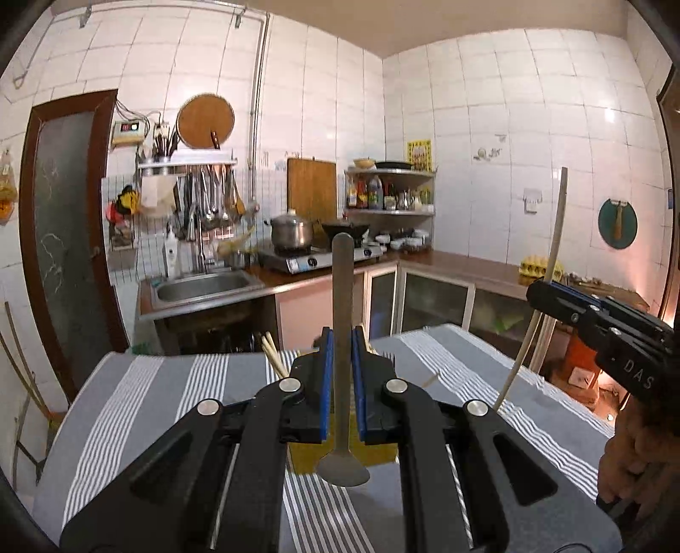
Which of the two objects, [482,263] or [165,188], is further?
[482,263]

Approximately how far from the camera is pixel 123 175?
38.42 inches

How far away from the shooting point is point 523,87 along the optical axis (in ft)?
3.959

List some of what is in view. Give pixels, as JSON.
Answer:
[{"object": "upright spoon", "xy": [342, 297]}]

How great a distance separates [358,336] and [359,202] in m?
2.039

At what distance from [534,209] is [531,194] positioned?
0.362 ft

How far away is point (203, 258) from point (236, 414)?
4.750ft

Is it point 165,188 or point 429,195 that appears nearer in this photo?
point 165,188

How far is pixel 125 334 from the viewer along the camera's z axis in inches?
44.15

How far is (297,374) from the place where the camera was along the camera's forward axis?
0.288ft

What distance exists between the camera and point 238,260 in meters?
1.459

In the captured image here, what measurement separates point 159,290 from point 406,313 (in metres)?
1.520

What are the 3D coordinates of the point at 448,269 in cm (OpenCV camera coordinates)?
(65.3, -0.9, 148.2)

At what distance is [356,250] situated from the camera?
155.7 centimetres

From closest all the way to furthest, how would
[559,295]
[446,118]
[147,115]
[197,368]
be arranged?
[559,295] → [197,368] → [147,115] → [446,118]

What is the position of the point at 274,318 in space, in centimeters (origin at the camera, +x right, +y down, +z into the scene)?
(-30.5, 22.2, 119.4)

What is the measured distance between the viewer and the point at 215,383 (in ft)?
1.527

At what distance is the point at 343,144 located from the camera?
77.09 inches
